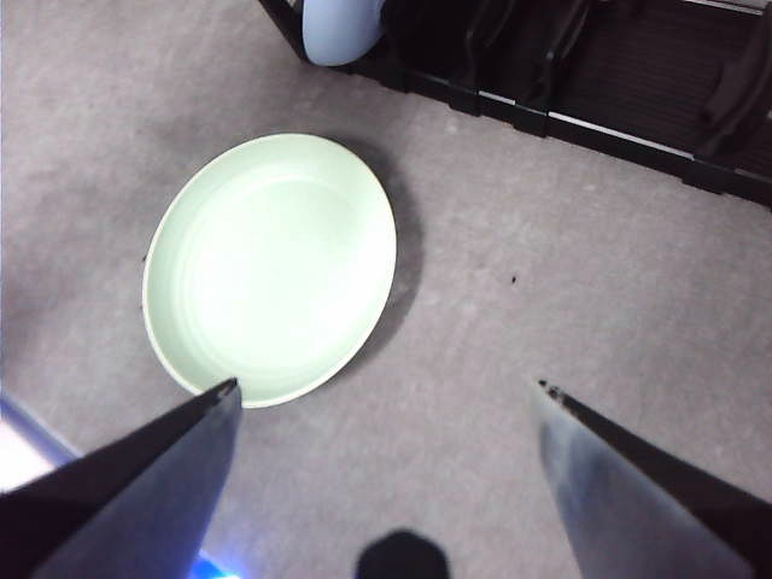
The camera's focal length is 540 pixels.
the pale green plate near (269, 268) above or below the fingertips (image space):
above
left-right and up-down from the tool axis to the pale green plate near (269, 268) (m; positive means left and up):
[0.095, -0.062]
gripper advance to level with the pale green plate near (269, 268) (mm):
282
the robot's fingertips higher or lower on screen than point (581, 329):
lower
